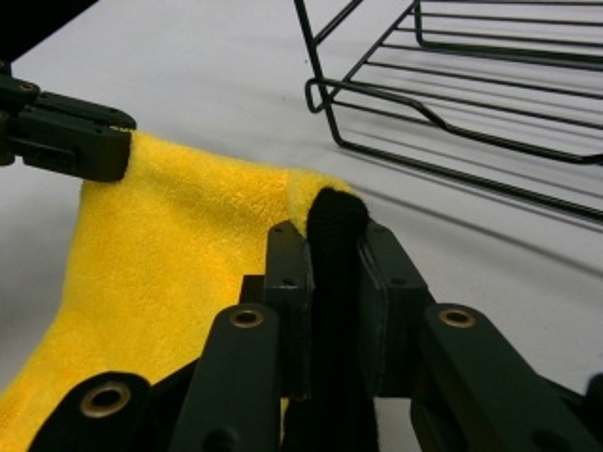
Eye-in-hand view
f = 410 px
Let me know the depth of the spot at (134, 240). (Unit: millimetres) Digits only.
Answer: 171
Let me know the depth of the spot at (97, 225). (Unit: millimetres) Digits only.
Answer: 177
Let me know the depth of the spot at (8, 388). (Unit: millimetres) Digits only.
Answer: 186
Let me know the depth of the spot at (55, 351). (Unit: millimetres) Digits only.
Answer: 188
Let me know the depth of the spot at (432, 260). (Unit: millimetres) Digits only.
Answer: 184
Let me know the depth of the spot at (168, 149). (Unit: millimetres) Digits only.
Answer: 163
